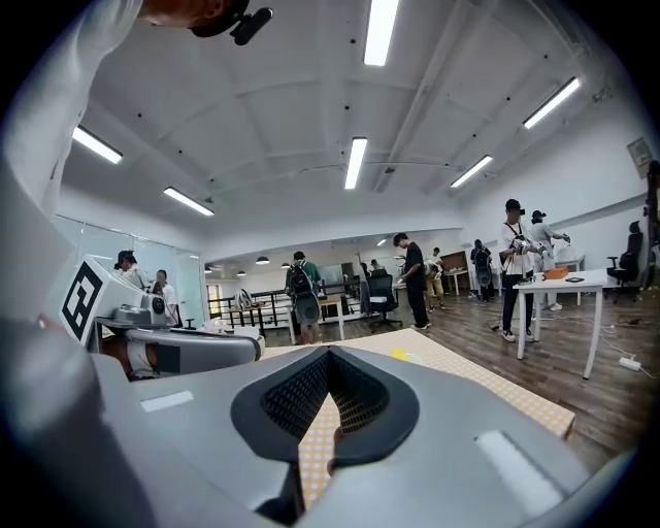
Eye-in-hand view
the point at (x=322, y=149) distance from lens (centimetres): 270
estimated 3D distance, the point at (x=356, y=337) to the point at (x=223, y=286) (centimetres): 534
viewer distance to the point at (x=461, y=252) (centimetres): 412
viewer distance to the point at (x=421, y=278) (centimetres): 238
